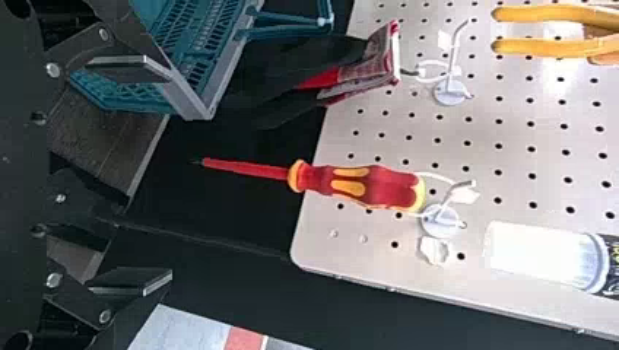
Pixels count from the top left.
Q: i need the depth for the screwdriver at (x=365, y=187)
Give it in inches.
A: 8.9 in
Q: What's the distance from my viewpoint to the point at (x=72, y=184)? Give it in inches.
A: 14.4 in
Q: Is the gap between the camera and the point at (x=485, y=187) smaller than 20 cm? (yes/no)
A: no
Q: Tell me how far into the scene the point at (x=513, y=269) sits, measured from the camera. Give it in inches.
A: 7.5 in
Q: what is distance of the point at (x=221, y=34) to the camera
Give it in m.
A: 0.413 m
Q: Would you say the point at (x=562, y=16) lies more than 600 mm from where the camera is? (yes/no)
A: no
